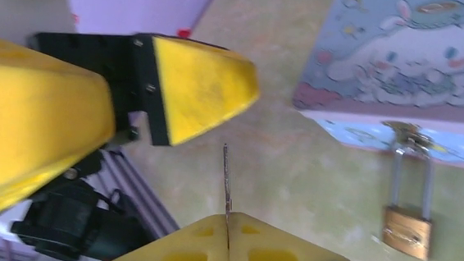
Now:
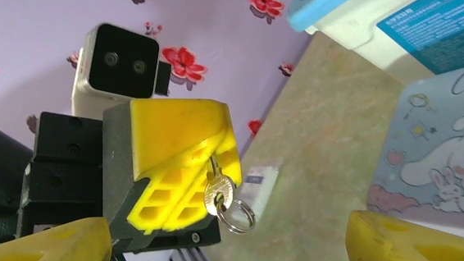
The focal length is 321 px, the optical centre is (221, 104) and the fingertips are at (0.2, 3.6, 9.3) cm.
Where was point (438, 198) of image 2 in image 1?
[358, 90]
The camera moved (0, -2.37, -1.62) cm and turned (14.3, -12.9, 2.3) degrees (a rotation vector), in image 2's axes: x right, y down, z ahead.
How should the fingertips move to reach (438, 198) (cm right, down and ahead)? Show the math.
Match in image 1: (358, 90)
Lens distortion: small
Without the rotation = (358, 90) rotated by (-14.3, 12.9, -2.3) degrees = (460, 167)
Disparity in y = 167 − 198 = -31 px
Pixels from centre = 167 − 104 = 63 px
Depth = (focal length × move down − pixels from centre × move ahead) / disparity = (321 × (-2.37) − 63 × (-1.62)) / (-31) = (-760.77 − (-102.06)) / (-31) = -658.71 / (-31) = 21.2 cm
Right of the camera ≈ 14.5 cm
Down from the camera ≈ 6.3 cm
From the fingertips = (right, down, depth) − fingertips = (14.5, 6.3, 21.2) − (0.2, 3.6, 9.3) = (14.3, 2.7, 11.9) cm
Between the fingers? no
